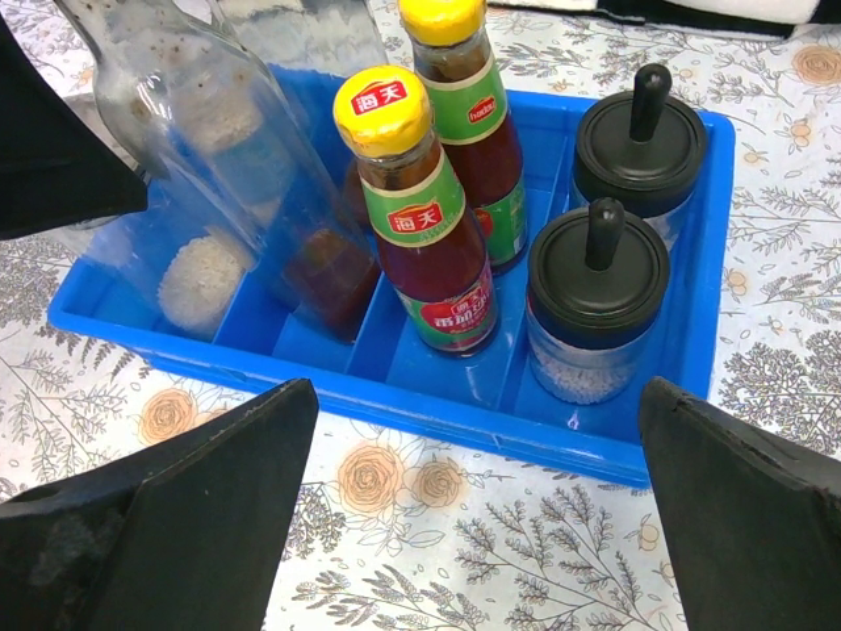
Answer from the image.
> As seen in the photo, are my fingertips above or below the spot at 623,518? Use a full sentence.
In the photo, the fingertips are above the spot at 623,518.
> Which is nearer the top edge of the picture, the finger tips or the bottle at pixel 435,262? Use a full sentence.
The bottle at pixel 435,262 is nearer the top of the picture than the finger tips.
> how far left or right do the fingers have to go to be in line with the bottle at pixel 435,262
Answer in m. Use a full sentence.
With respect to the gripper tips, the lateral displacement of the bottle at pixel 435,262 is 0.018 meters left.
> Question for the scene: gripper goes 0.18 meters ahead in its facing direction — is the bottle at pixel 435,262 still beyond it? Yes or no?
no
